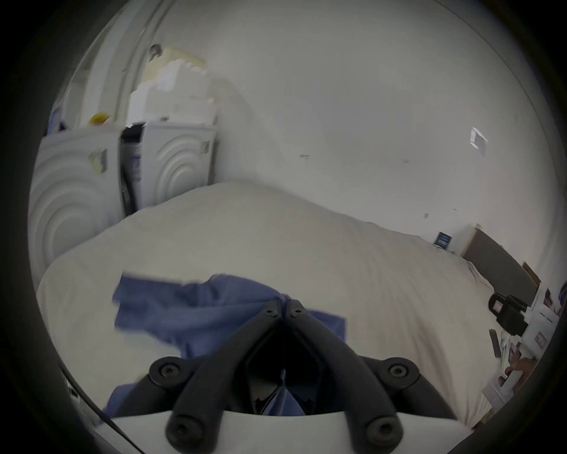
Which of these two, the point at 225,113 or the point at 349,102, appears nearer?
the point at 349,102

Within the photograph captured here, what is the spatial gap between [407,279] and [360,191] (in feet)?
2.16

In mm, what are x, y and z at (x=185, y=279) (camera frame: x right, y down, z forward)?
(-216, 114, 319)

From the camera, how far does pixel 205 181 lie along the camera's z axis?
103.0 cm

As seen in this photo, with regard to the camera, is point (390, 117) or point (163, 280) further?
point (390, 117)

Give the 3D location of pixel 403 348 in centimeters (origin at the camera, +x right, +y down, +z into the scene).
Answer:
(28.1, 28.1, 25.7)

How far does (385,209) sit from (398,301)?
30.73 inches

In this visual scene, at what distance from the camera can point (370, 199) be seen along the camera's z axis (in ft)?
3.29

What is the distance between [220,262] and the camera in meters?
0.40

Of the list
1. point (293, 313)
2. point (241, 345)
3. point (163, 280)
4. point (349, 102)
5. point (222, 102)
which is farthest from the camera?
point (222, 102)

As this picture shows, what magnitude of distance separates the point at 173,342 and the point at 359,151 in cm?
115.7

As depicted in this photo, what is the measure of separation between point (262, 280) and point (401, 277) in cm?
50.9

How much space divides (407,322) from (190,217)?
754 mm

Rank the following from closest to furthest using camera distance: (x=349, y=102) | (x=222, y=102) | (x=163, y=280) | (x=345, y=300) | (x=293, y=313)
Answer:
(x=293, y=313) < (x=163, y=280) < (x=345, y=300) < (x=349, y=102) < (x=222, y=102)

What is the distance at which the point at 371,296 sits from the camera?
1.320 ft

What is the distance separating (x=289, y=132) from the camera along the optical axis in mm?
947

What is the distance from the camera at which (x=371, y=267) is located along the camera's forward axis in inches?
20.87

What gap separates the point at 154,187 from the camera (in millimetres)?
617

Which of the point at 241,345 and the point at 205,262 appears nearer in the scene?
the point at 241,345

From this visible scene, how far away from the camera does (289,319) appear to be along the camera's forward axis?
3.24 inches

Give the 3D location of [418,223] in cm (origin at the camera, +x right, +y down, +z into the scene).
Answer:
(98.9, -3.2, 98.1)

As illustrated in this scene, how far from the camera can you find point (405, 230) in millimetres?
1024

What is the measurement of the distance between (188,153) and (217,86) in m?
0.64
